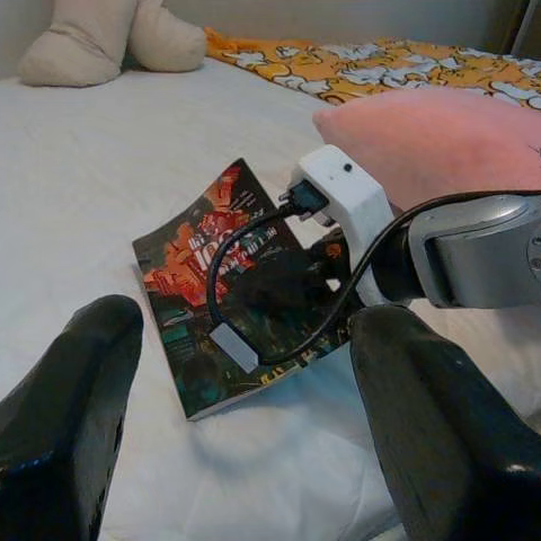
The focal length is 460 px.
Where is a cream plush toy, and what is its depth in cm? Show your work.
Pixel: (80, 51)
Endpoints: (34, 43), (205, 43)
Apparent size = 205 - 34 = 171 px
Physical size ~ 40.1 cm
Distance from the camera = focal length * physical size / apparent size = 460 * 40.1 / 171 = 107.9 cm
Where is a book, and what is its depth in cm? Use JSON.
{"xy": [175, 254], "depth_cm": 42.8}
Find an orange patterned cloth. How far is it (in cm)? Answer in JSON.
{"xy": [337, 73], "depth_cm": 114.6}
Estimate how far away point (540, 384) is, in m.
0.40
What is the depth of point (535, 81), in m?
1.16
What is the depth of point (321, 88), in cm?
104.0
